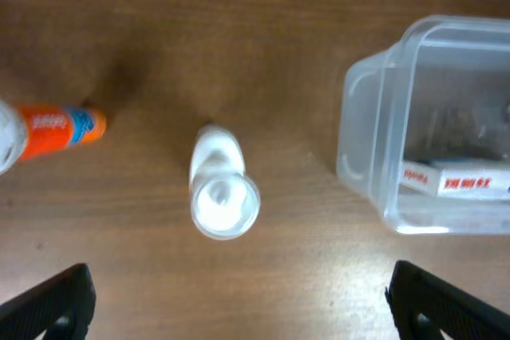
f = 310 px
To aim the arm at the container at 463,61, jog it 8 in right and 2 in up.
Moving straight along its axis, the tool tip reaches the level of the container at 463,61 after 9 in.
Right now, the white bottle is 2 in from the gripper tips.
